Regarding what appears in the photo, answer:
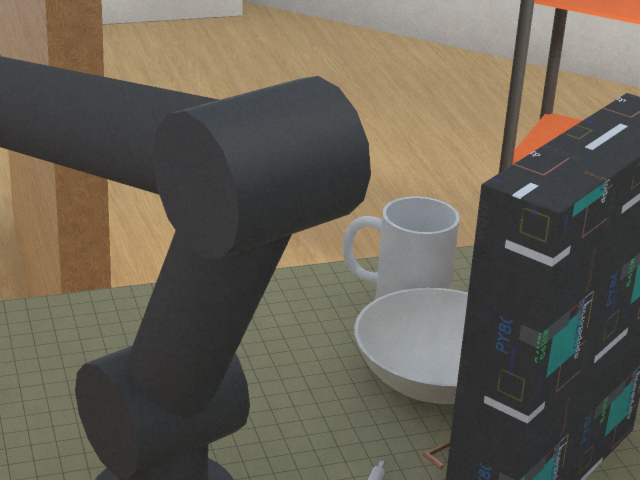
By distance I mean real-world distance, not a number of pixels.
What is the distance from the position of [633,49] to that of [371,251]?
1.232 meters

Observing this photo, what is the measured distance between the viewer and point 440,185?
316.1cm

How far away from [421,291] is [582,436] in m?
0.241

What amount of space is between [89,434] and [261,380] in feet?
0.814

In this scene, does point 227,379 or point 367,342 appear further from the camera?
point 367,342

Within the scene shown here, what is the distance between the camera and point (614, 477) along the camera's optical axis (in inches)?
42.06

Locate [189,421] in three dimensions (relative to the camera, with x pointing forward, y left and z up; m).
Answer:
(0.900, 0.087, -0.121)

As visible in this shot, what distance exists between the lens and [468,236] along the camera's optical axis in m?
2.957

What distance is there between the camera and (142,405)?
880mm

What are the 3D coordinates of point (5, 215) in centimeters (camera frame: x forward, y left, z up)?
(293.7, 68.6, 5.3)

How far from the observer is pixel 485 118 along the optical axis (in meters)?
3.501

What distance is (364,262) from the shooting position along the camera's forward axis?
1.338m

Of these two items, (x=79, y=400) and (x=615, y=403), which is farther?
(x=615, y=403)

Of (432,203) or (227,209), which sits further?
(432,203)

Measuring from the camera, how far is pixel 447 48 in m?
3.913

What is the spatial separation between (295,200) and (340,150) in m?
0.038

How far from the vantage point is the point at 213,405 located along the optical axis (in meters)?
0.910
